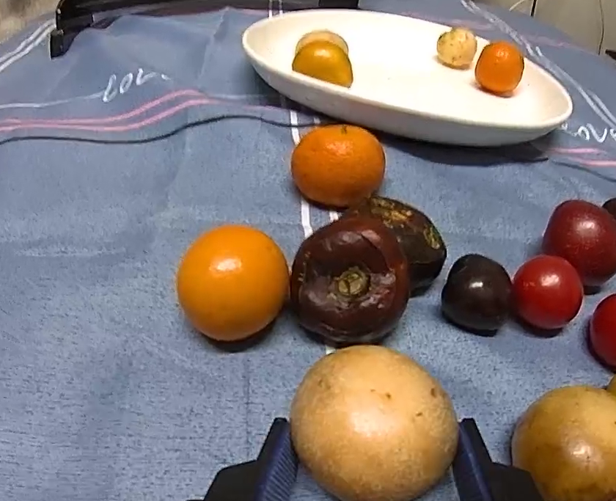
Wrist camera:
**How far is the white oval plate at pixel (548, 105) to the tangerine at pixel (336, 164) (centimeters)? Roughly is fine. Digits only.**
22

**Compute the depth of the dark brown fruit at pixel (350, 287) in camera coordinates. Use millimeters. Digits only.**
145

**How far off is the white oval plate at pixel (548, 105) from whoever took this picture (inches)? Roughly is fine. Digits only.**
12

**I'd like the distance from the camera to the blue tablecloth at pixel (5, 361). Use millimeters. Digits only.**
137

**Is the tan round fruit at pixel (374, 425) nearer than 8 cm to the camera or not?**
No.

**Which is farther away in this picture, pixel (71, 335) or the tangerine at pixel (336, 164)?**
tangerine at pixel (336, 164)

